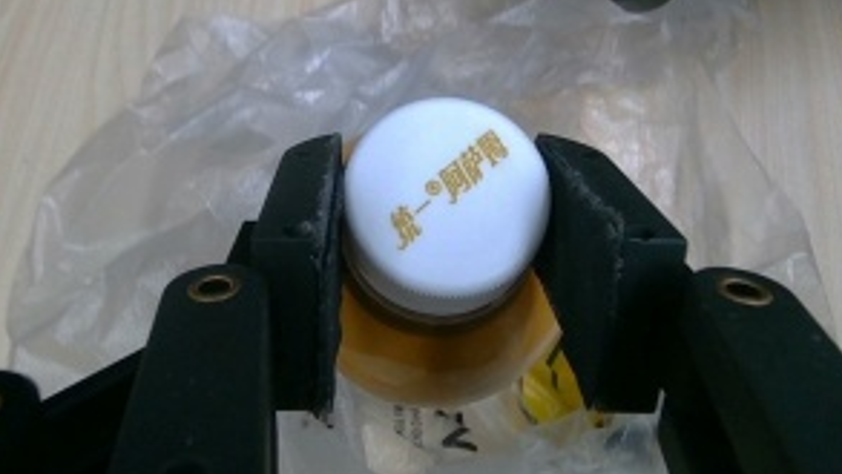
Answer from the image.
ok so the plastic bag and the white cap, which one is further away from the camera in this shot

the plastic bag

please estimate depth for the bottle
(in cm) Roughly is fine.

10 cm

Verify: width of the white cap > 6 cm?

nope

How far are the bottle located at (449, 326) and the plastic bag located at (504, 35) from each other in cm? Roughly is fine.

20 cm

